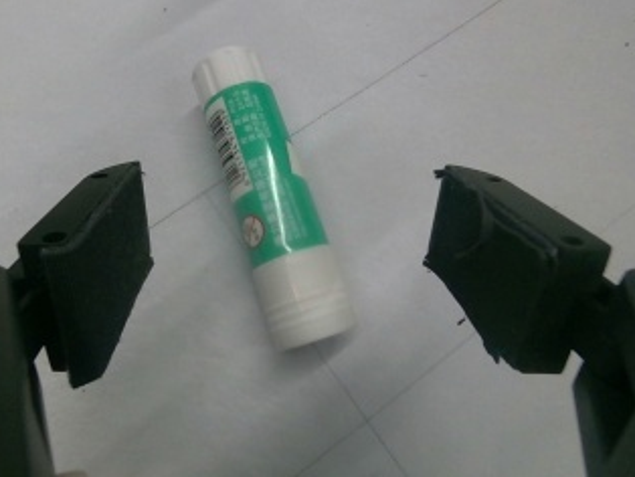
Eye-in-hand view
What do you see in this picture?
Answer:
A glue stick with a green label and white ends lies on a pale surface marked with thin lines, between two dark gripper fingers.
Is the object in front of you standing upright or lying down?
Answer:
It is lying down on its side.
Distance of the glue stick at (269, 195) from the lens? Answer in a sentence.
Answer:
It's about 5.1 inches away.
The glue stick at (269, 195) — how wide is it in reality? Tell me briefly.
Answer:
Probably around 0.9 inches.
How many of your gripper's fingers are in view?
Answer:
Two
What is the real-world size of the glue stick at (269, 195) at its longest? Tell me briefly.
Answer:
About 3.8 inches.
